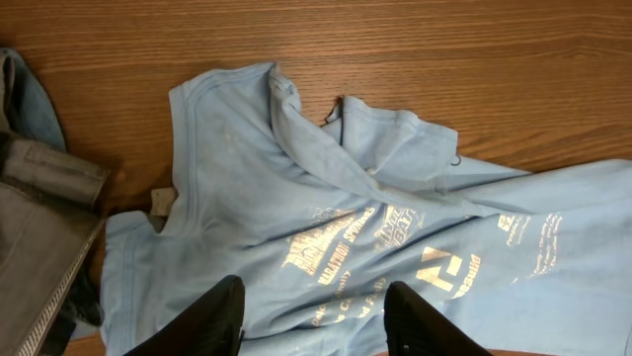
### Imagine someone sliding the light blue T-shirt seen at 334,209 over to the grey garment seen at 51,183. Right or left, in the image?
left

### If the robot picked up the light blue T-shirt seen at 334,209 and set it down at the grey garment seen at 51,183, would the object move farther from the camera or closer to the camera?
closer

